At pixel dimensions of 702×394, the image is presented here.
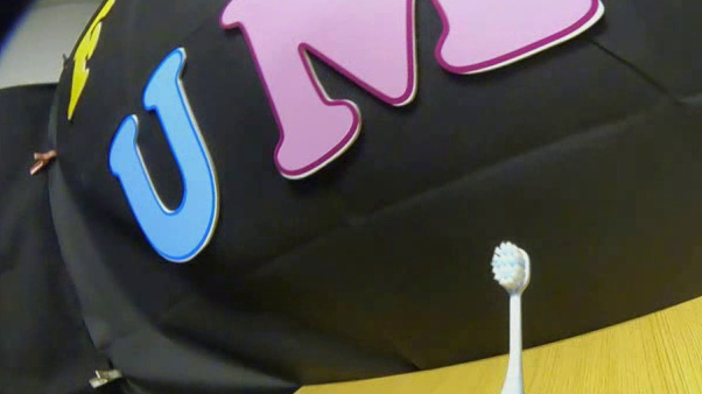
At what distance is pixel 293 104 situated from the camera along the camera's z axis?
38.9 cm

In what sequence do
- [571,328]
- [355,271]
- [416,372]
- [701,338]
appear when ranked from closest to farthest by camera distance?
1. [701,338]
2. [571,328]
3. [355,271]
4. [416,372]

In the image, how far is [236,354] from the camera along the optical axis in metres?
0.633

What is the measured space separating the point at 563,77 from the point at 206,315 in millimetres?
644

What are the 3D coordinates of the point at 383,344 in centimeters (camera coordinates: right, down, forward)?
(3.2, 22.6, 48.0)

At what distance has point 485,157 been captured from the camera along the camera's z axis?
0.308 m

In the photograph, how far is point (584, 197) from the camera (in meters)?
0.274

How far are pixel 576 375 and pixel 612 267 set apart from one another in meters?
0.129

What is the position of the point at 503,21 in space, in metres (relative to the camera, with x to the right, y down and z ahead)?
(0.108, -0.170, 0.264)

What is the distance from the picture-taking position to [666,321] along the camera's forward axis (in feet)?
0.814

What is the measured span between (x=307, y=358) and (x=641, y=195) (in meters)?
0.573

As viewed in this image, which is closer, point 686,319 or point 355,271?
point 686,319

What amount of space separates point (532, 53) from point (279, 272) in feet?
1.357

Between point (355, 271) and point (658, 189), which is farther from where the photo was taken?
point (355, 271)

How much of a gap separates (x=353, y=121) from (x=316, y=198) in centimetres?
10.7

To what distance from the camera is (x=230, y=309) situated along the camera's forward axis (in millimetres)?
598

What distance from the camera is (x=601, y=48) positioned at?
0.753 ft

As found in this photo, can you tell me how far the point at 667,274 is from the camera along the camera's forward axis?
0.831 feet

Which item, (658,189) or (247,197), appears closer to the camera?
(658,189)

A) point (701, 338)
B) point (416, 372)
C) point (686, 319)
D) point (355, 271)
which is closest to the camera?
point (701, 338)

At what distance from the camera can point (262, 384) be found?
66.2 centimetres

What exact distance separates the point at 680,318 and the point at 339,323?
42.0 centimetres

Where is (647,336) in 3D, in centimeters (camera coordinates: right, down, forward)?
(27.1, 15.2, 24.9)
